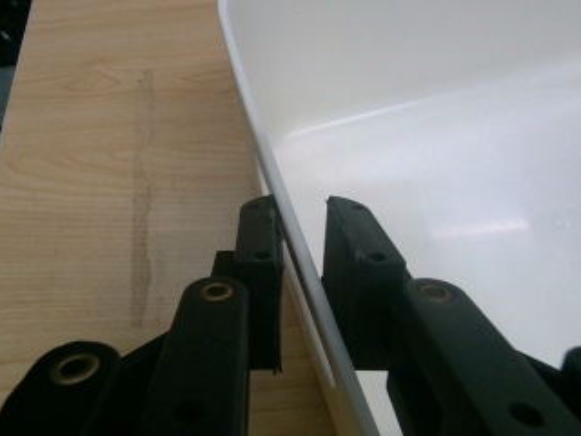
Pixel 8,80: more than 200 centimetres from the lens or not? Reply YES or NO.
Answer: NO.
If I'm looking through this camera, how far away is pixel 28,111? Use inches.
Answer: 8.3 inches.
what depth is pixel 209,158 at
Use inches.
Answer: 7.9 inches.
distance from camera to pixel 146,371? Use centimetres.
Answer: 6.5 centimetres.
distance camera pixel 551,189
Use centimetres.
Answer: 19.6 centimetres.
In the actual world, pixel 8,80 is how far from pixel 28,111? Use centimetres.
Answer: 103.4 centimetres.
